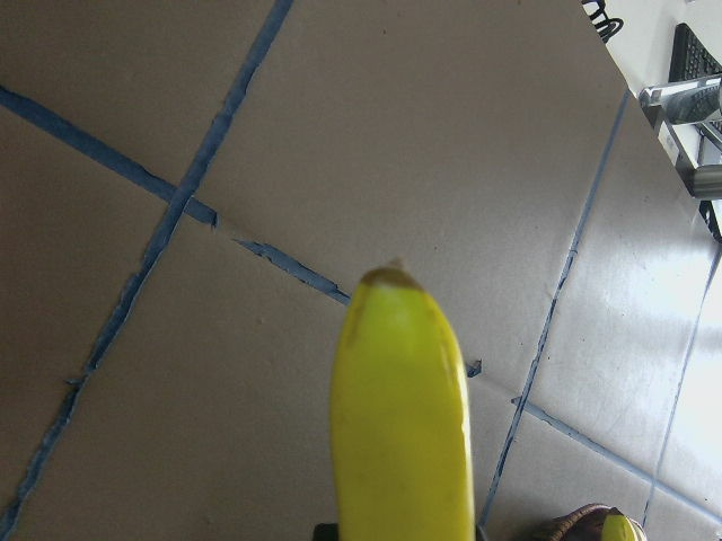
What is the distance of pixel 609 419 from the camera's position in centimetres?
66.2

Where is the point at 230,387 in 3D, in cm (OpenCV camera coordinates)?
(-8.2, 7.1, 32.8)

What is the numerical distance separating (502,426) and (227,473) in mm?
291

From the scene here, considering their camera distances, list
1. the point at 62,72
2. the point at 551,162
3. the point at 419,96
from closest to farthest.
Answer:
the point at 62,72 < the point at 419,96 < the point at 551,162

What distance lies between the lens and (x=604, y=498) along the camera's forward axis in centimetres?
66.9

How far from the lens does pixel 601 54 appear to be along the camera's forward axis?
23.01 inches

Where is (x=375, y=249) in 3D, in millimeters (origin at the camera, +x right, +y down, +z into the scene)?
(10, -18, 395)

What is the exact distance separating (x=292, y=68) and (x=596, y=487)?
610mm

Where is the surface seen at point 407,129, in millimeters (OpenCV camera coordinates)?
(36, -112, 407)

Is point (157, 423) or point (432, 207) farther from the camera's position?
point (432, 207)

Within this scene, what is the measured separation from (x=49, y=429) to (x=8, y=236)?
99 mm

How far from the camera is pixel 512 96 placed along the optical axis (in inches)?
19.17

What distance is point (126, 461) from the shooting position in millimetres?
291

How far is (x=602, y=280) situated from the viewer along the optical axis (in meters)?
0.624

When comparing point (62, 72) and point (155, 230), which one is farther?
point (155, 230)

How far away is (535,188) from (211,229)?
1.117 feet

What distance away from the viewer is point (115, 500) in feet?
0.947

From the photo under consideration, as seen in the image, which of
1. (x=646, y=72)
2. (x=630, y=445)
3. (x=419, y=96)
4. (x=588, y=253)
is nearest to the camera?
(x=419, y=96)

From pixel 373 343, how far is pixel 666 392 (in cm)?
78.4

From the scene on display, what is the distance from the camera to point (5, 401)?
9.94 inches

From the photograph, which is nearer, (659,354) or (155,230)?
(155,230)

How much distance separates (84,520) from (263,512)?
0.369 feet

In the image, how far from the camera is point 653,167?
692 mm
